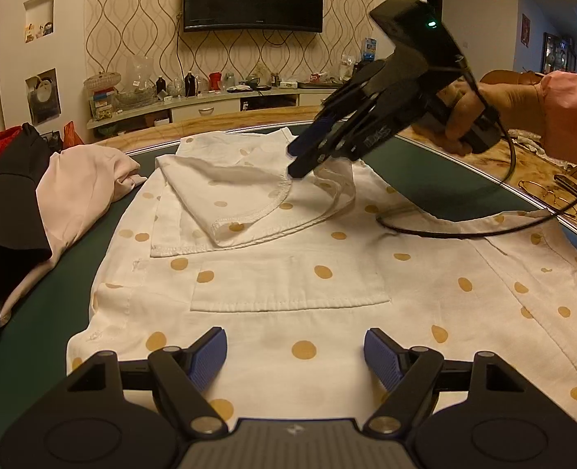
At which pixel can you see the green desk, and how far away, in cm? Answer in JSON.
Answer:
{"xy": [67, 272], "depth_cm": 20.3}

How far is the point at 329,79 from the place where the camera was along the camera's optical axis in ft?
7.385

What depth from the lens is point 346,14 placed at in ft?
6.869

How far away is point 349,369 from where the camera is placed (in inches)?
5.28

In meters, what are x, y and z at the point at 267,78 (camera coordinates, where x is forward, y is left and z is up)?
(2.114, 0.170, 1.203)

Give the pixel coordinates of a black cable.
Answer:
(457, 235)

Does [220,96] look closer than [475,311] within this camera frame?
No

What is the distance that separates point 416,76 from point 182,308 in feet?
0.685

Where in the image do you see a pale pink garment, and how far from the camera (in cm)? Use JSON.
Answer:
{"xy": [83, 182], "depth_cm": 29.3}

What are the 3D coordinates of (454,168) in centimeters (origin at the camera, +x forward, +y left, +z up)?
(39.9, -24.6, 10.4)

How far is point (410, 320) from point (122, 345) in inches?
6.50

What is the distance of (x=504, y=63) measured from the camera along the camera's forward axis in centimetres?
245.1

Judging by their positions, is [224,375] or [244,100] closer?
[224,375]

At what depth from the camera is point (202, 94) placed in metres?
1.862

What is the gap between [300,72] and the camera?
7.347 feet

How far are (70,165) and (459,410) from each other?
42.0 centimetres

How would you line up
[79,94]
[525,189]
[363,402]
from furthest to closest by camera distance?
[79,94] > [525,189] > [363,402]

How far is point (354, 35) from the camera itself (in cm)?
222.8

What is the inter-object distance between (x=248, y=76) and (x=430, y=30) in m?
2.246

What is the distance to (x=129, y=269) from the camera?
0.197 meters
